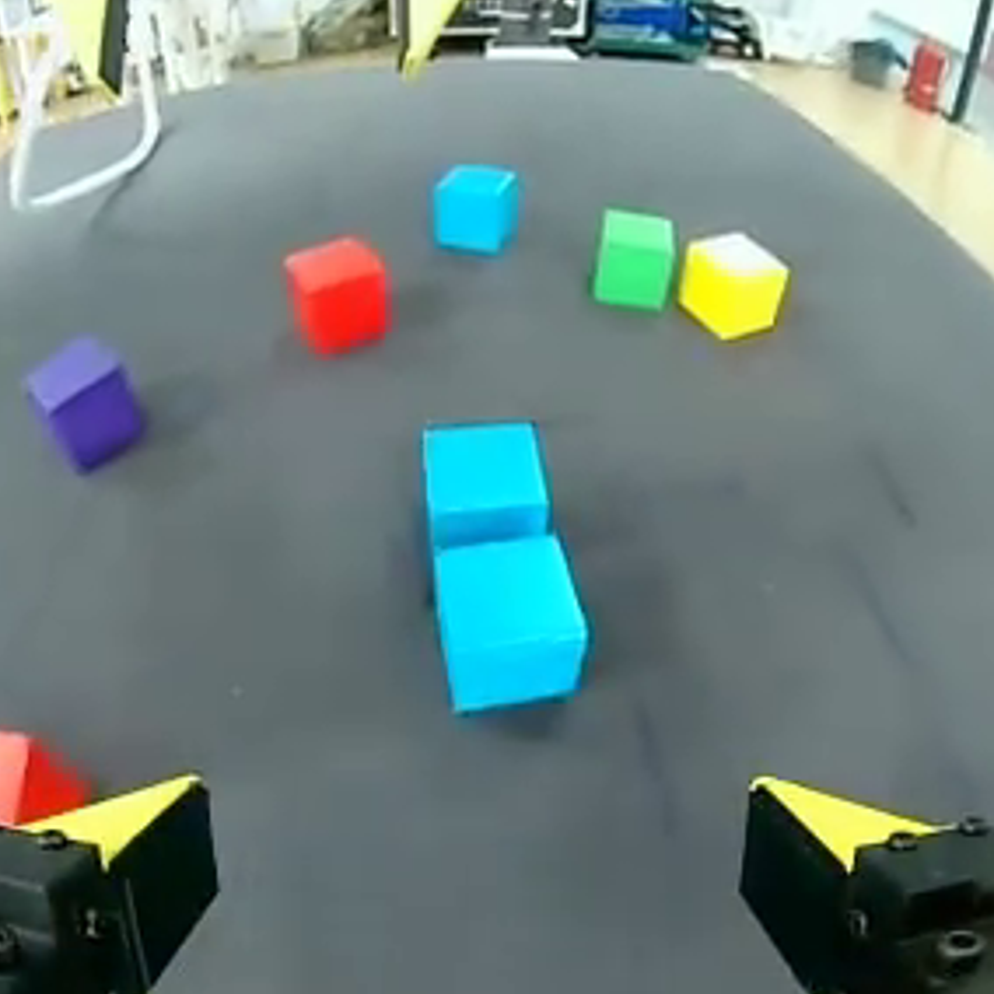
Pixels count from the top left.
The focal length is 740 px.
Is a gripper opening of 7 cm too small to fit around the light-blue cube at (x=509, y=617)? (Y/N)
Answer: N
With respect to the red cube at (x=337, y=285), is the yellow cube at (x=729, y=285) on the right or the left as seen in the photo?
Answer: right
Find the blue cube at (x=488, y=470) in the image. Is the red cube at (x=337, y=285) to the right or left of it?
Answer: left
Seen from the wrist camera, is moving the light-blue cube at (x=509, y=617) toward the red cube at (x=337, y=285) a move to the right or to the left?
Answer: left
To end up at the blue cube at (x=488, y=470), does the green cube at (x=635, y=274) have to move farther from the camera or closer to it?
Answer: closer
Using the green cube at (x=635, y=274) as the anchor, say whether the red cube at (x=337, y=285) is right or left of it in the image.
Answer: left
